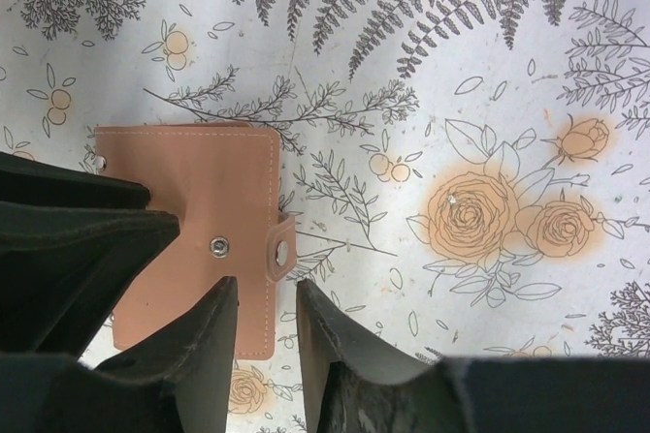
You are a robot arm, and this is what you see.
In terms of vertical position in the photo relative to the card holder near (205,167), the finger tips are further down.
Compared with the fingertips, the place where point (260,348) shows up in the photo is lower.
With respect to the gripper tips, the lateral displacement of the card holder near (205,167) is 0.026 meters left.
